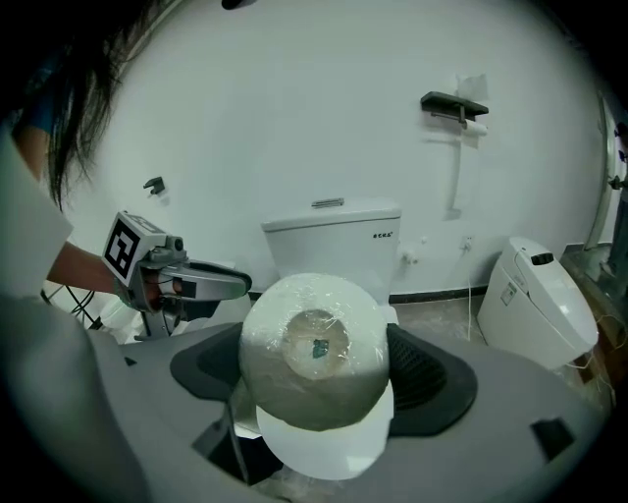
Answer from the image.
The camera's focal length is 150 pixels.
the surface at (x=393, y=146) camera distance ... 48 cm
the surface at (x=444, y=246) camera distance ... 64 cm
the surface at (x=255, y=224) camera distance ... 77 cm
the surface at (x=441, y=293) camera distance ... 79 cm
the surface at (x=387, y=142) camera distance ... 48 cm
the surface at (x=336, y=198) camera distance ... 38 cm
